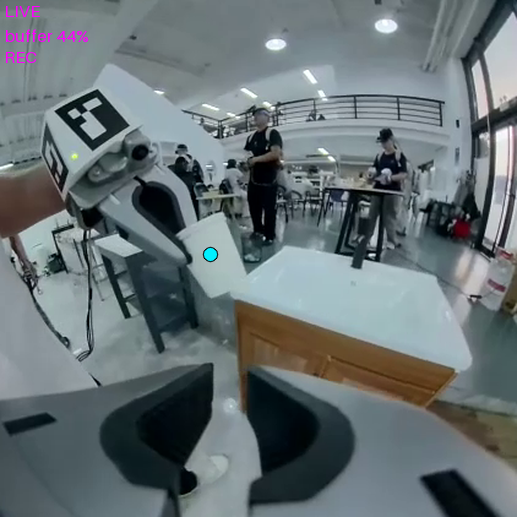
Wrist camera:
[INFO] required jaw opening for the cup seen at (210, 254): 0.058m.
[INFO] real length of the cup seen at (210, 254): 0.085m.
